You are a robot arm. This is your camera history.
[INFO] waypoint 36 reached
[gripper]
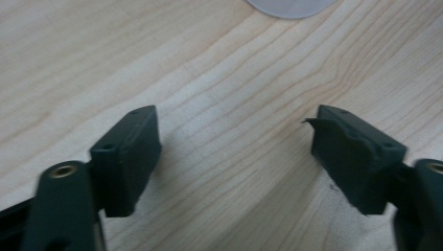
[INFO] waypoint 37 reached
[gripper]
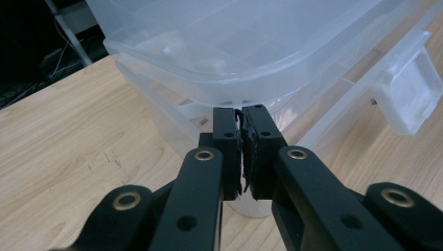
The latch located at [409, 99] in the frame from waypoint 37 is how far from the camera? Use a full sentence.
Relative to the camera, the latch located at [409, 99] in the frame from waypoint 37 sits at a depth of 18.3 centimeters.
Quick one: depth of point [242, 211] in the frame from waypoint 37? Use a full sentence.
The camera sees point [242, 211] in the frame from waypoint 37 at a depth of 19.8 centimeters.
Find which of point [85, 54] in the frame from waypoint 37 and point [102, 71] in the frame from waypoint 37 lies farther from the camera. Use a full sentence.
Between point [85, 54] in the frame from waypoint 37 and point [102, 71] in the frame from waypoint 37, the more distant from the lens is point [85, 54] in the frame from waypoint 37.
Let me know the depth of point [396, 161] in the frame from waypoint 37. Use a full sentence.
The estimated depth of point [396, 161] in the frame from waypoint 37 from the camera is 21.9 centimeters.
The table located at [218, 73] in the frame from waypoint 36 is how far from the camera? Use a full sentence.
From the lens, the table located at [218, 73] in the frame from waypoint 36 is about 12.2 centimeters away.
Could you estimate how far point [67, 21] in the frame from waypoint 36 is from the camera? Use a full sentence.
Looking through the camera, point [67, 21] in the frame from waypoint 36 is about 13.6 centimeters away.
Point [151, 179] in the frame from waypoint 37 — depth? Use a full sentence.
Along the camera's viewing axis, point [151, 179] in the frame from waypoint 37 is 23.5 centimeters out.
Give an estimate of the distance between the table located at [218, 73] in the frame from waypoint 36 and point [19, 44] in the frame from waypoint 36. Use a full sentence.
Taking depth into account, the table located at [218, 73] in the frame from waypoint 36 and point [19, 44] in the frame from waypoint 36 are 11.7 centimeters apart.
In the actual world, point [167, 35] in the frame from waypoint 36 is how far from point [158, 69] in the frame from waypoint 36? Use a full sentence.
The vector from point [167, 35] in the frame from waypoint 36 to point [158, 69] in the frame from waypoint 36 has a length of 2.4 centimeters.
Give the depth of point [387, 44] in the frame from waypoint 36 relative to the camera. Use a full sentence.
The distance between the camera and point [387, 44] in the frame from waypoint 36 comes out to 12.9 centimeters.
